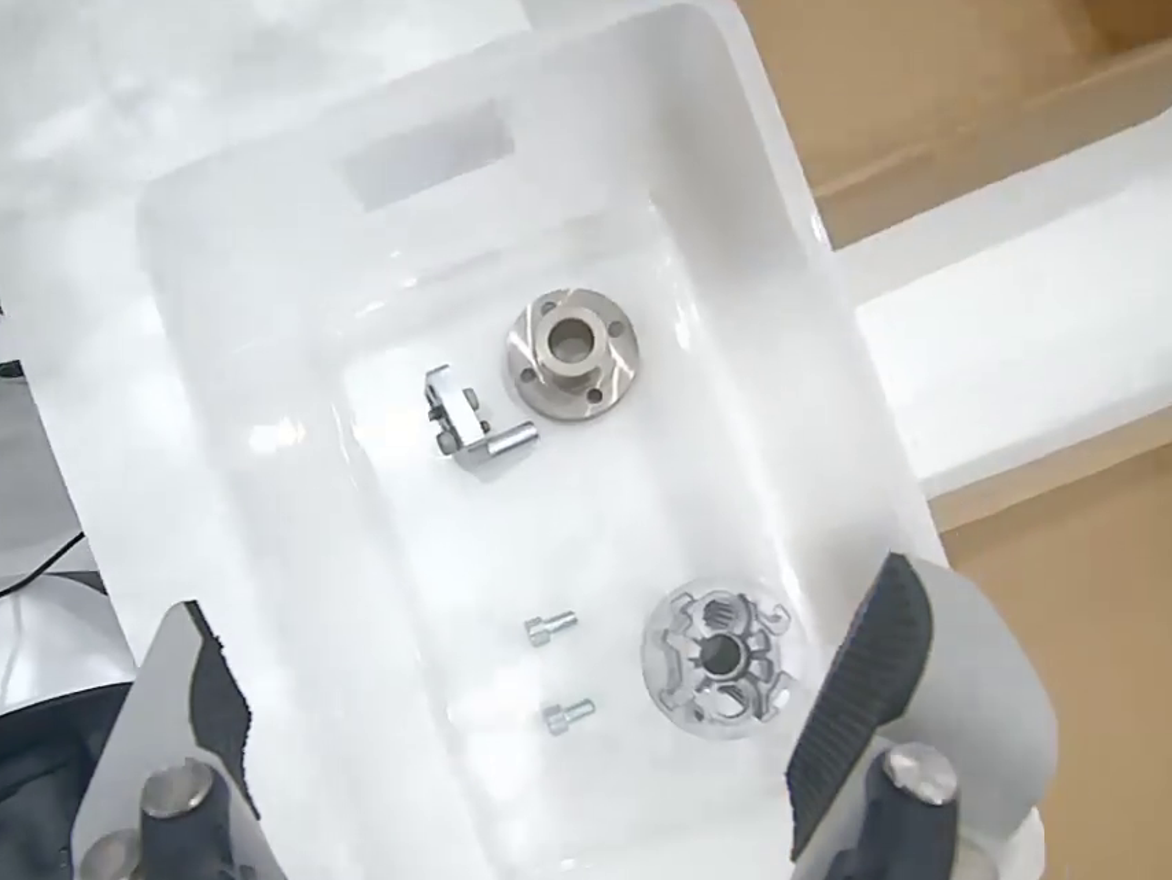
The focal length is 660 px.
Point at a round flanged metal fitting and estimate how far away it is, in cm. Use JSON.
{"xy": [574, 346], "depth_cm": 28.1}
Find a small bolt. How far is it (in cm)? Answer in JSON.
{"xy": [561, 718], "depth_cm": 28.7}
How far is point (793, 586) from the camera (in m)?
0.284
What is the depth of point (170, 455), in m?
0.292
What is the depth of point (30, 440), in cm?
86.7
